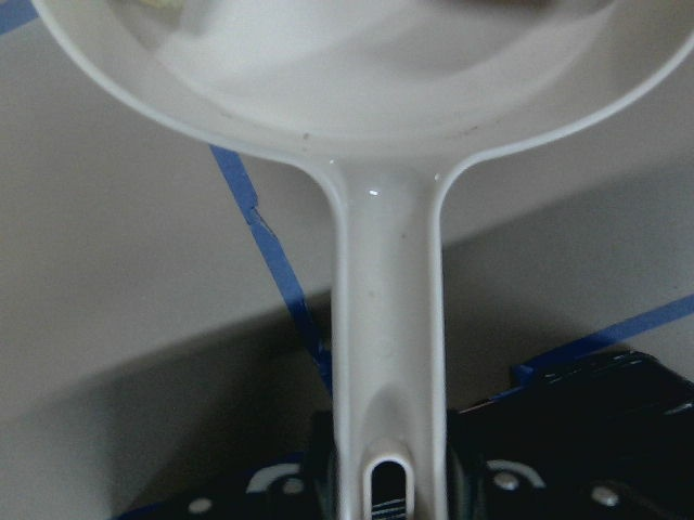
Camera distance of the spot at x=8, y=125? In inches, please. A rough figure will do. 8
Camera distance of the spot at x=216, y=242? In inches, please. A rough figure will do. 9
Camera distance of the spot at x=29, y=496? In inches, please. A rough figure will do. 10
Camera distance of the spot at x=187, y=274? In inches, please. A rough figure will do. 9
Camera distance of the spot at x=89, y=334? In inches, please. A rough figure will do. 9
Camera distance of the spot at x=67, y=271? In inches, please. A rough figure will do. 9
